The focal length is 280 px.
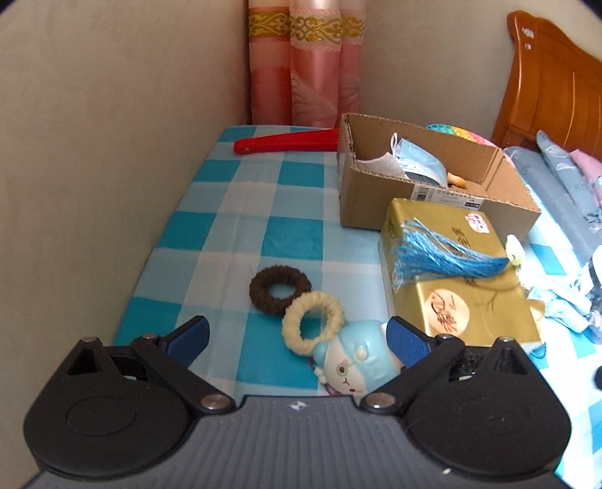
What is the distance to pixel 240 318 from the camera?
20.6 cm

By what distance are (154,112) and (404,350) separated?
27.4 centimetres

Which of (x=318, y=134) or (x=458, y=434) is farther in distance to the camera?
(x=318, y=134)

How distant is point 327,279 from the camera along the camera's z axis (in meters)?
0.233

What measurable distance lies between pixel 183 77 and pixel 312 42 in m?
0.251

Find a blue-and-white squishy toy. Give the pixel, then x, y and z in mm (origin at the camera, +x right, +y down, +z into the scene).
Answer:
[352,363], at (30, 61, 145)

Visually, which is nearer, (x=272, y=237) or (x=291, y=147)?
(x=272, y=237)

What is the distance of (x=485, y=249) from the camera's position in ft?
0.577

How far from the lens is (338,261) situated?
0.807 feet

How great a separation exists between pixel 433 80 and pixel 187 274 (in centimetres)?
115.6

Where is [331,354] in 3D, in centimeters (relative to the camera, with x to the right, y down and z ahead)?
(2.0, 5.9, 15.5)

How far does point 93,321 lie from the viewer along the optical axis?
6.33 inches

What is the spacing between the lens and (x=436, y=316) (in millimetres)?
140

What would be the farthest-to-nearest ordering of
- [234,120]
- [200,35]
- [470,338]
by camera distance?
[234,120] > [200,35] > [470,338]

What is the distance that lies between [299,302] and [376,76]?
1.057m

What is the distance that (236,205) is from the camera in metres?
0.296

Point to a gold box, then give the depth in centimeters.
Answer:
(483, 310), 14.1 centimeters

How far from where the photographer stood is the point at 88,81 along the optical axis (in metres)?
0.119

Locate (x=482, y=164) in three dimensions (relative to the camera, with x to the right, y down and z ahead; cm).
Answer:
(26.1, -12.4, 31.8)

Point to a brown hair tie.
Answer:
(280, 290)

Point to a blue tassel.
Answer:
(444, 256)

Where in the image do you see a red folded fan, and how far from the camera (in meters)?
(286, 145), 0.375 meters

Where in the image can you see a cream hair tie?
(312,322)
